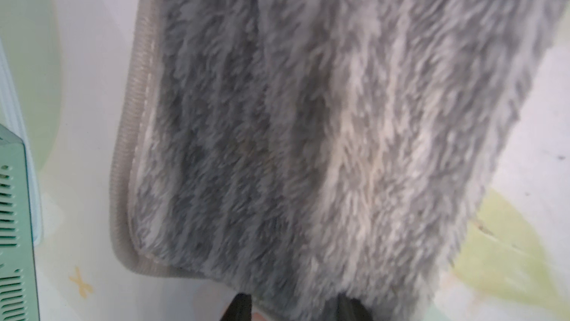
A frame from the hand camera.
If a hook dragged the yellow cross horizontally until it lined up with the picture's centre, would it move right or left?
right
Suppose a hand presses on the camera-view left side of the yellow cross and shoves it sideways; will the yellow cross go away from the gripper or toward the gripper?
toward the gripper
